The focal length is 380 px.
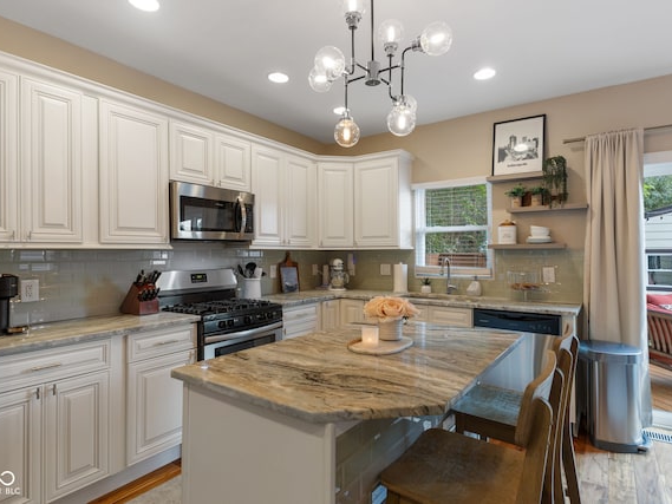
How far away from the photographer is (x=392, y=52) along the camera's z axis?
172 centimetres

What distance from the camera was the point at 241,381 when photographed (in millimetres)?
1324

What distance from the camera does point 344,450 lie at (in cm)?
128

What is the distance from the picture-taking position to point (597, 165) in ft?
10.1

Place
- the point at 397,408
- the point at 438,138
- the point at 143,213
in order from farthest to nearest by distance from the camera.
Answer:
the point at 438,138
the point at 143,213
the point at 397,408

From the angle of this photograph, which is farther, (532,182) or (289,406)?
(532,182)

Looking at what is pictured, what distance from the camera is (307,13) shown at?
2.23 m

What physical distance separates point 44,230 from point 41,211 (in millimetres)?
109

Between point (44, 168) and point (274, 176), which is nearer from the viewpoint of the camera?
point (44, 168)

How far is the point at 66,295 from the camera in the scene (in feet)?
8.33

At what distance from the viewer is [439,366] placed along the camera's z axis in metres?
1.48

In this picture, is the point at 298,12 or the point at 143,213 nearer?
the point at 298,12

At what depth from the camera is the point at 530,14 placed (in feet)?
7.26

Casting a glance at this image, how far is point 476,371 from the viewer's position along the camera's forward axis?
142 cm

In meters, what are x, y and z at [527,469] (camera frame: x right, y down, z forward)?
(0.54, 0.61, 1.06)

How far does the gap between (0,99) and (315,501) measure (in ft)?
8.19

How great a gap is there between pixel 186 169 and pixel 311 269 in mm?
1994

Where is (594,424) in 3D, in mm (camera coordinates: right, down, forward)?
(1908, 1271, 2780)

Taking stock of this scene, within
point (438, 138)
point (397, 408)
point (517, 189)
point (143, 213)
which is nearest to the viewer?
point (397, 408)

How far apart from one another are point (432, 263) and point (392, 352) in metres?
2.65

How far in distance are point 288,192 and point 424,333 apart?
228cm

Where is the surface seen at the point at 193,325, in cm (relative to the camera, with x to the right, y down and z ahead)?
(-98, 50, 264)

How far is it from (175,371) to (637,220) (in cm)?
334
